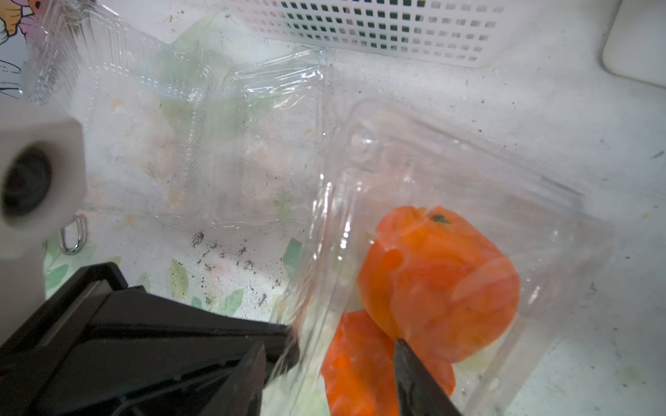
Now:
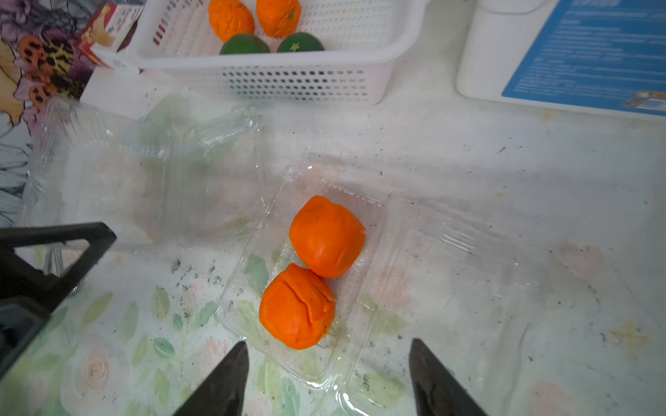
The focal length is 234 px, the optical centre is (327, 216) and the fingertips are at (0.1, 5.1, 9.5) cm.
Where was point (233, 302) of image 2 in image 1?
[266, 295]
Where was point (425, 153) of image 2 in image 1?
[543, 145]
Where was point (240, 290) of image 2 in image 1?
[277, 282]
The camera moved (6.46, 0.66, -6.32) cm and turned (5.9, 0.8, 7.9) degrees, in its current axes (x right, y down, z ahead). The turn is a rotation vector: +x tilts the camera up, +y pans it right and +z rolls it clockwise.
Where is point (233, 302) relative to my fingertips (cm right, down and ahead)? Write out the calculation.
Same point in image 1: (266, 295)
Lens distortion: small
Without the rotation = (266, 295) rotated by (-5.9, -0.8, -7.9) degrees = (273, 332)
Parallax in x = 273 - 233 = 40 px
Pixels from centre = 273 - 327 = -54 px
Depth = (focal length × move right - pixels from centre × move ahead) / parallax = (234 × 6.46 - (-54) × (-6.32)) / 40 = (1511.64 - 341.28) / 40 = 1170.36 / 40 = 29.3 cm
Right of the camera ≈ -11.7 cm
Down from the camera ≈ 10.0 cm
Offset = (right, down, depth) - fingertips = (-11.7, 10.0, 29.3) - (0.1, 5.1, 9.5) = (-11.8, 4.9, 19.8) cm
Between the fingers? no
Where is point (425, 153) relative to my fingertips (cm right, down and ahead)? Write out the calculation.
Same point in image 1: (543, 145)
Lens distortion: small
Without the rotation = (543, 145) rotated by (-5.9, -0.8, -7.9) degrees = (521, 144)
Parallax in x = 521 - 425 = 96 px
Pixels from centre = 521 - 327 = 194 px
Depth = (focal length × move right - pixels from centre × move ahead) / parallax = (234 × 6.46 - 194 × (-6.32)) / 96 = (1511.64 - (-1226.08)) / 96 = 2737.72 / 96 = 28.5 cm
Right of the camera ≈ 12.0 cm
Down from the camera ≈ -7.2 cm
Offset = (right, down, depth) - fingertips = (12.0, -7.2, 28.5) - (0.1, 5.1, 9.5) = (11.9, -12.3, 19.0) cm
Between the fingers? no
